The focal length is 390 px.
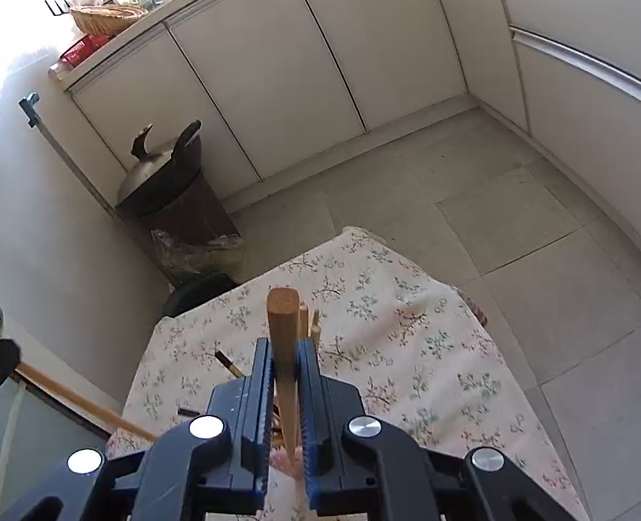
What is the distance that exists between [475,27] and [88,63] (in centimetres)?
117.1

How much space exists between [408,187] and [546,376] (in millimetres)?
709

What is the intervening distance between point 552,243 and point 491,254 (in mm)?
157

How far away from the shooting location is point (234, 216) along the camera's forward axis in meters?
1.453

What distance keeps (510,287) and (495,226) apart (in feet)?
0.647

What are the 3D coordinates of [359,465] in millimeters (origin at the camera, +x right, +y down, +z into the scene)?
(9, 42, 73)

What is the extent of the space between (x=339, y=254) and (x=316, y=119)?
74.7 cm

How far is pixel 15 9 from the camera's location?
797mm

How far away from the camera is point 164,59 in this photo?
1.027m

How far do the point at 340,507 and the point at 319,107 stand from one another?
1.283 m

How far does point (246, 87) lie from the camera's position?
1.140 metres

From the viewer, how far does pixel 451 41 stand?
3.667ft

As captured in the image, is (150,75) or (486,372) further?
(150,75)

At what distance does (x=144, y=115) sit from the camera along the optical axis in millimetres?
1129

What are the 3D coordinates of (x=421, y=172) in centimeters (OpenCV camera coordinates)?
(32.1, -27.6, 119.6)

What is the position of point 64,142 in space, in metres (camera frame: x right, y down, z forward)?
(-0.751, -0.353, 0.951)

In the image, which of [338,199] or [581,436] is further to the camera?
[338,199]

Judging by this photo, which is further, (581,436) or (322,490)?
(581,436)

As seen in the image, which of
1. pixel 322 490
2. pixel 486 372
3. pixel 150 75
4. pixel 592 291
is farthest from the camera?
pixel 150 75

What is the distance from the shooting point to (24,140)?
2.547 ft

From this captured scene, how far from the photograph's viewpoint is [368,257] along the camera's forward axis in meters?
0.640

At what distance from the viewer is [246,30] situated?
3.343 ft

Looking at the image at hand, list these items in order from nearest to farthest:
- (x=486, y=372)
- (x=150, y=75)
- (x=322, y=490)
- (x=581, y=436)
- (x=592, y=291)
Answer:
(x=322, y=490), (x=486, y=372), (x=581, y=436), (x=592, y=291), (x=150, y=75)
